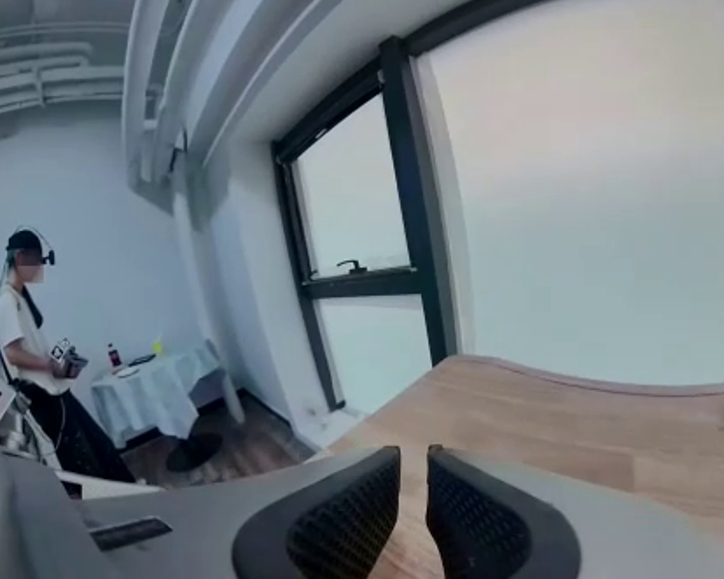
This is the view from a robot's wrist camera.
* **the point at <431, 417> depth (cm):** 36
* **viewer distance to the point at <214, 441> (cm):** 164
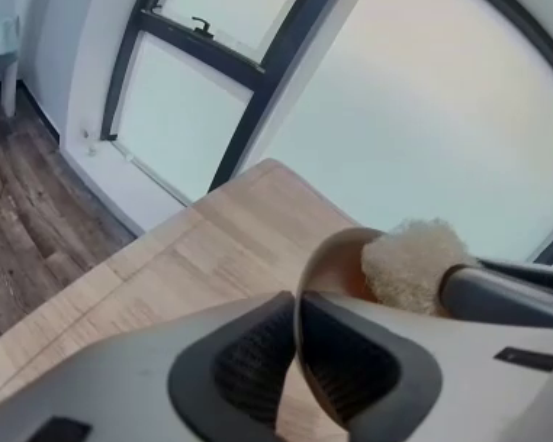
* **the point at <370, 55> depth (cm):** 64
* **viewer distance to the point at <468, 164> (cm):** 70
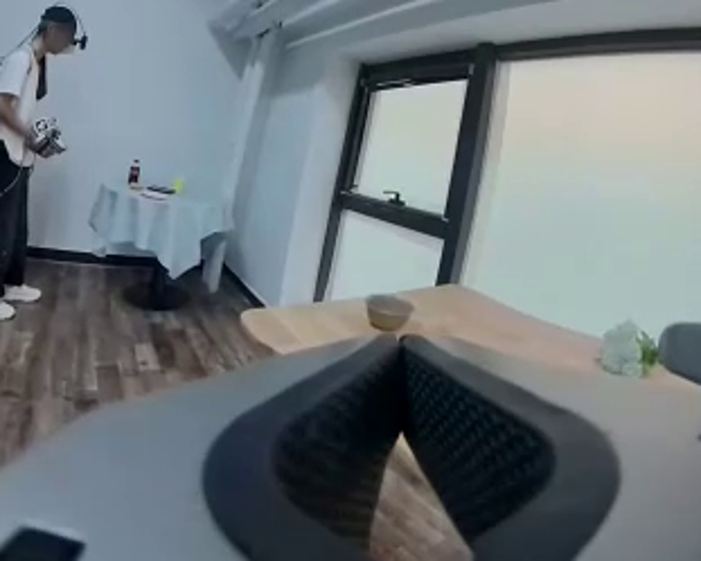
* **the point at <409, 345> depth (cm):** 11
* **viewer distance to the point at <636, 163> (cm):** 90
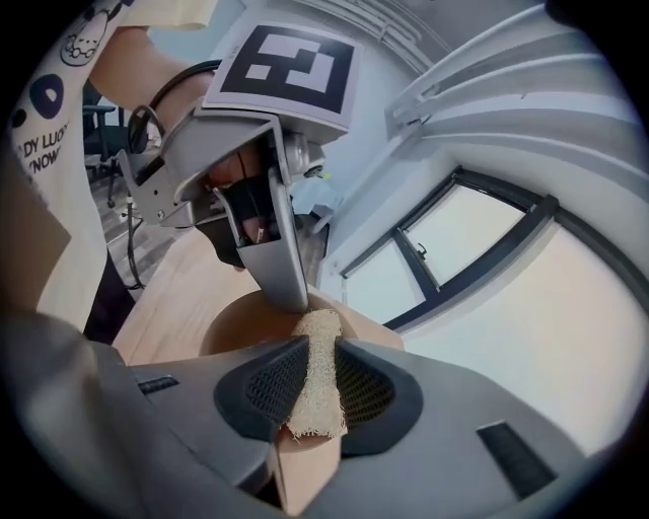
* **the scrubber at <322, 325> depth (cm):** 11
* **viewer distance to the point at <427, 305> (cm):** 73
